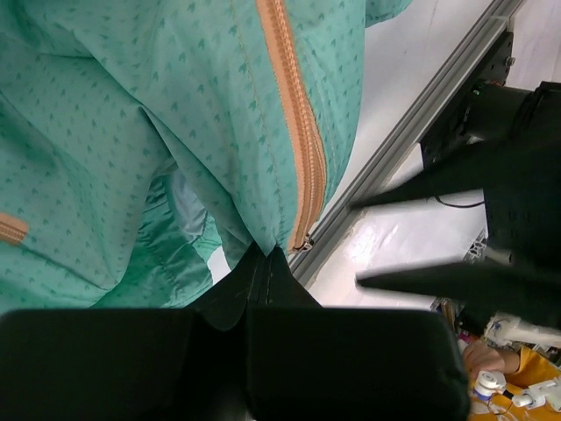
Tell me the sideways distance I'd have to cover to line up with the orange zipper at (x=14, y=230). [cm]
left by 10.5
